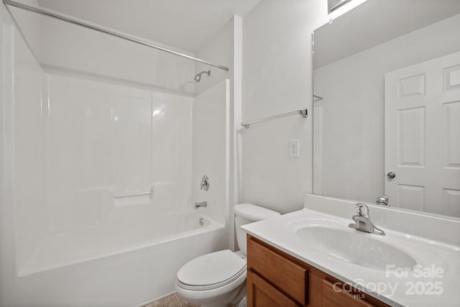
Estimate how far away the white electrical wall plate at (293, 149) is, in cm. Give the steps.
Endpoints: (294, 139), (293, 157)
True size ≈ 12.5 cm
Size in pixels = √((294 - 293)² + (157 - 139)²) = 18 px
Focal length ≈ 200 px
Depth = focal length × true size / size in pixels = 200 × 12.5 / 18 = 138.9 cm
